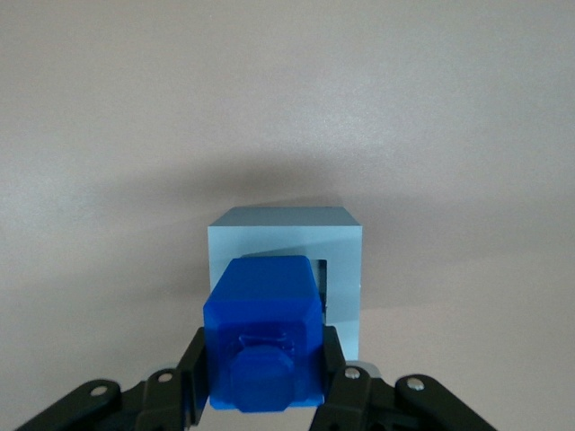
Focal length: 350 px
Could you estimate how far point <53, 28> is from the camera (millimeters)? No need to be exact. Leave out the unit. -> 263
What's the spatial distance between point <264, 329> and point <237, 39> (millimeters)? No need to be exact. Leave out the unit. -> 223
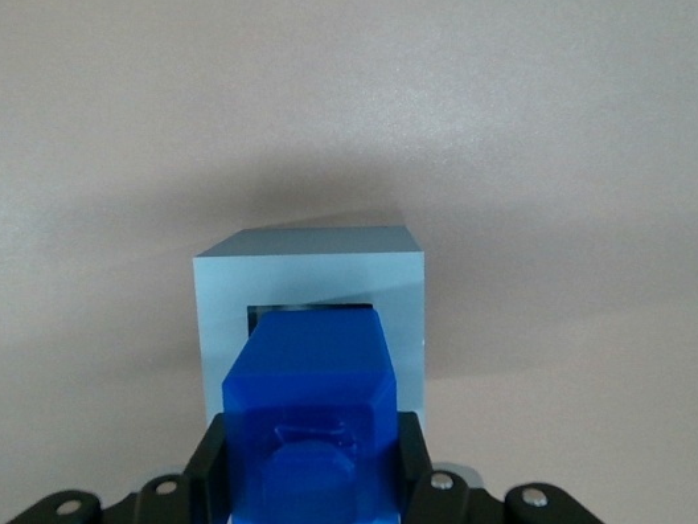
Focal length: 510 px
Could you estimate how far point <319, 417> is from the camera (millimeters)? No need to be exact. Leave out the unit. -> 132
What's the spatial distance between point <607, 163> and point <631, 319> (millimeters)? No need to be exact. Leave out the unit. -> 88
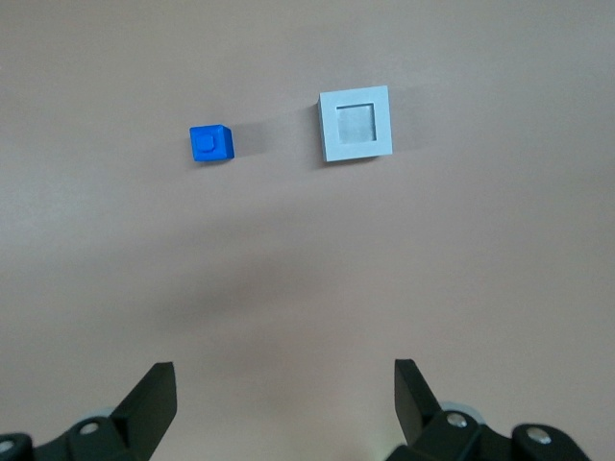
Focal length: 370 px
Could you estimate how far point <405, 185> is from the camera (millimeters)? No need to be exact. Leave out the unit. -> 586
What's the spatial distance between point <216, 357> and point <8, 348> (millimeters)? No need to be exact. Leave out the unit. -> 353
